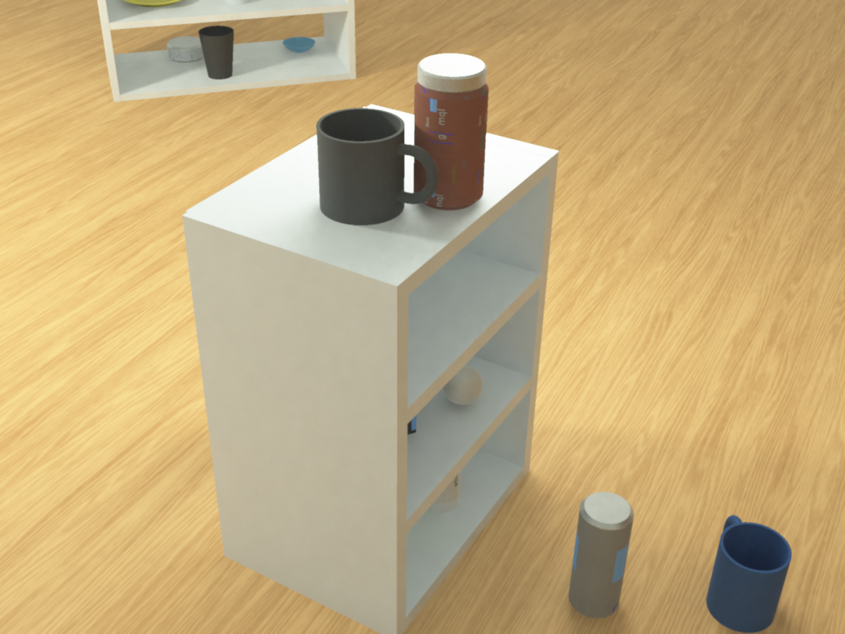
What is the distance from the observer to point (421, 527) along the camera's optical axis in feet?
3.876

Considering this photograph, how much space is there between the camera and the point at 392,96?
2292 mm

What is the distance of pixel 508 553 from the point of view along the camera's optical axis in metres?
1.175

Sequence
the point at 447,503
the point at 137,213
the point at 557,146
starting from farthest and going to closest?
the point at 557,146 > the point at 137,213 > the point at 447,503

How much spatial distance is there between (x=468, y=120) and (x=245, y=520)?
489mm

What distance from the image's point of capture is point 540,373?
145.7cm

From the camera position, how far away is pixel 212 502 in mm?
1235

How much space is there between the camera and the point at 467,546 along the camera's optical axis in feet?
3.854

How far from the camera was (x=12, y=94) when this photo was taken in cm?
227.1

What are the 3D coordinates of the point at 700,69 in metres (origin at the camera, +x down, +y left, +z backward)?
(-0.574, -0.646, -2.461)

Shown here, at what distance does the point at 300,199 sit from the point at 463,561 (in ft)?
1.484

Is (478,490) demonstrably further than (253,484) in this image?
Yes

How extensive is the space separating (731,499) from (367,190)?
62.7 cm

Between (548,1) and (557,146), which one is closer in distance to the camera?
(557,146)

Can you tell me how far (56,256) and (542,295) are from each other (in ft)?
2.992

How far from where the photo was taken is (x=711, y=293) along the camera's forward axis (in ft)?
5.372

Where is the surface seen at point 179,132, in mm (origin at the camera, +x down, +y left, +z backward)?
(-369, 486, -2119)
